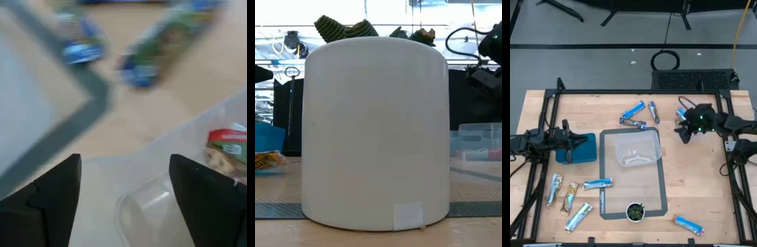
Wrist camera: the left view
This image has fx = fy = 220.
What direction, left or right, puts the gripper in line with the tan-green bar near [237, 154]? Right
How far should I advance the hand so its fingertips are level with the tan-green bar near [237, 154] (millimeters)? 14 millimeters
